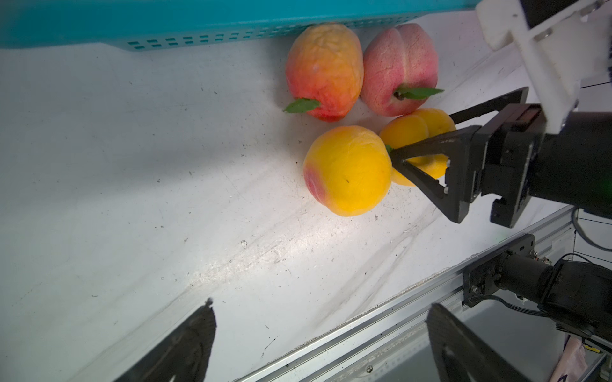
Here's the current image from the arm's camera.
### Looking at a transparency of this image from the side where it reads correctly, is the reddish peach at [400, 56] to the left or right?
Right

### Moving sideways at a steady speed, the reddish peach would exit the picture slowest by heading which way, left or right?
Left

